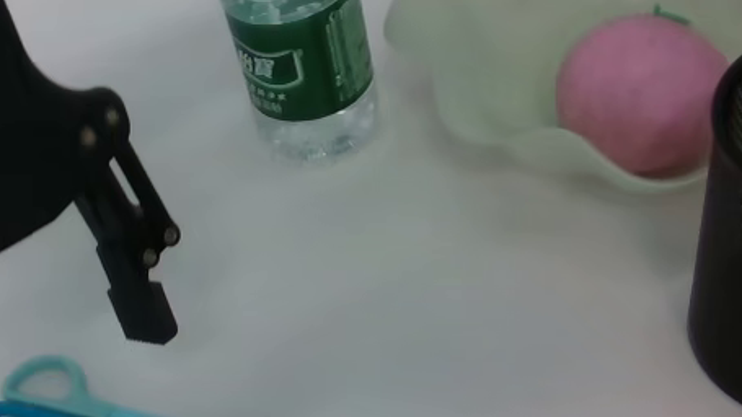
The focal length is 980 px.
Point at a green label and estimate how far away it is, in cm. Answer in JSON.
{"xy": [309, 65], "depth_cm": 41.9}
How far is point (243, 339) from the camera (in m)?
0.403
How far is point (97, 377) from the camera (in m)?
0.407
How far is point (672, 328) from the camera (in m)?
0.363
